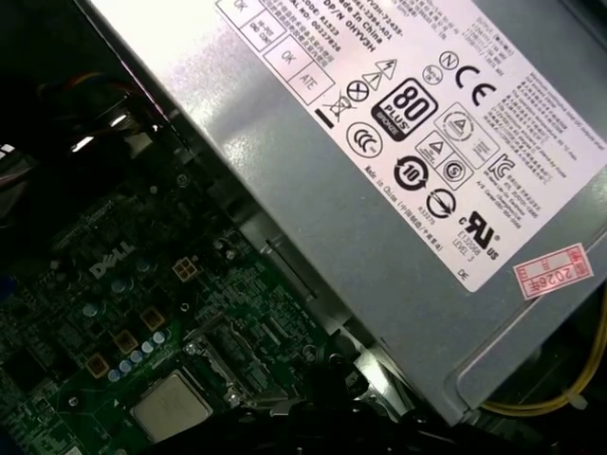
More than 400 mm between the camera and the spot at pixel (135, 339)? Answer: nope
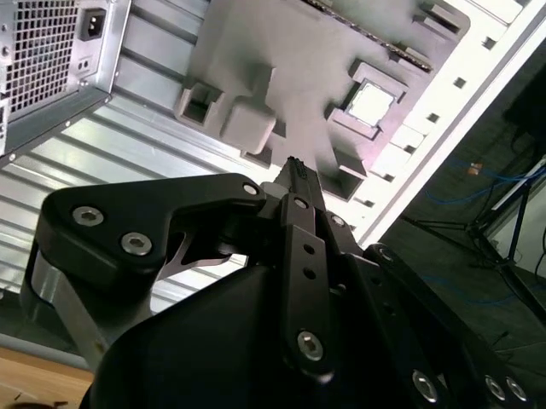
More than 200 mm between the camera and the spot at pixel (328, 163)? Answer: yep
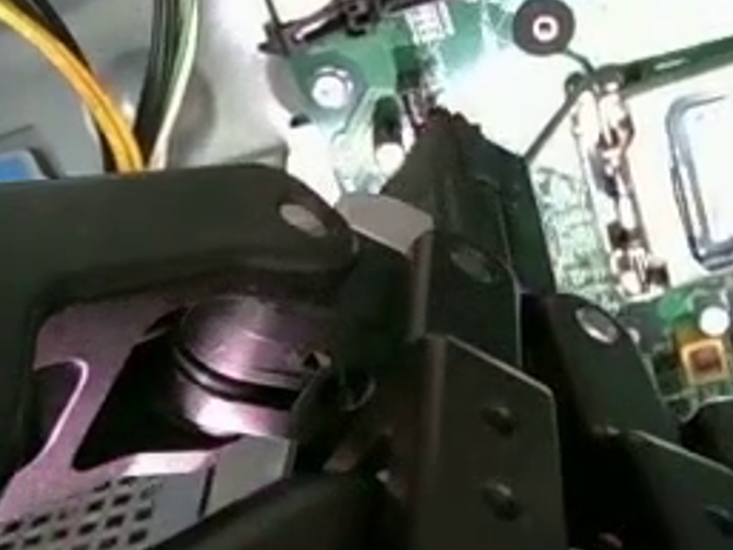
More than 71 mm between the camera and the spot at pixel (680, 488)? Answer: yep
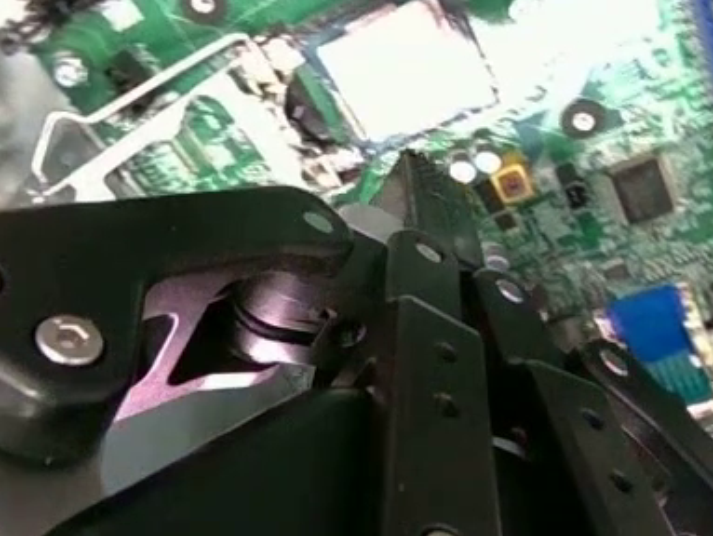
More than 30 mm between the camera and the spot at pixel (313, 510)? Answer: yep
